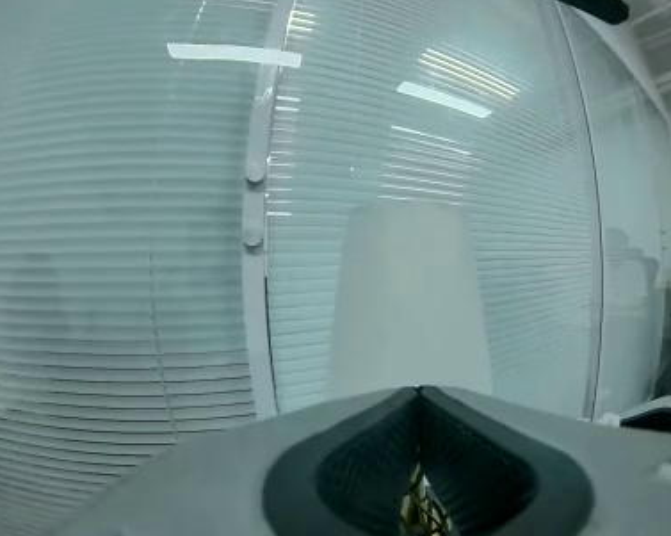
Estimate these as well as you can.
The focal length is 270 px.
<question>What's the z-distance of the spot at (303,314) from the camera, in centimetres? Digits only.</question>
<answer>45.1</answer>
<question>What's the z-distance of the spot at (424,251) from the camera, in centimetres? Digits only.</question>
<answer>18.3</answer>
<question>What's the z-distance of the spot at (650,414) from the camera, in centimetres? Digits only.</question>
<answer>12.1</answer>
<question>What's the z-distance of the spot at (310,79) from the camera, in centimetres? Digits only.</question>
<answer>44.4</answer>
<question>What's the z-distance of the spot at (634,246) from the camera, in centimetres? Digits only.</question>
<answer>74.8</answer>
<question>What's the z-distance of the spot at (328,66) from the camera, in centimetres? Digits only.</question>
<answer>45.0</answer>
